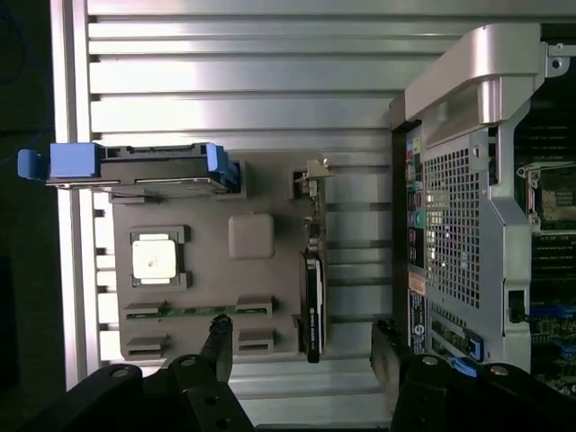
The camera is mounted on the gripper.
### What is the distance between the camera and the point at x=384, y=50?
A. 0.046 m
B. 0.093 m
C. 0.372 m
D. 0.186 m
C

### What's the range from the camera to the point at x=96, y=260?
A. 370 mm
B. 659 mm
A

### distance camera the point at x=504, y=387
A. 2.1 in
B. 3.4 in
B

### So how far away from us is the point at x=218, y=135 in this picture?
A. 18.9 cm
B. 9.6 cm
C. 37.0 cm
C

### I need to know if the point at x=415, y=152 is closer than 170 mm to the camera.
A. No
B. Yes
A

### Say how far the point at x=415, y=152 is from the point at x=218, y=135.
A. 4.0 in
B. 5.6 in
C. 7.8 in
C

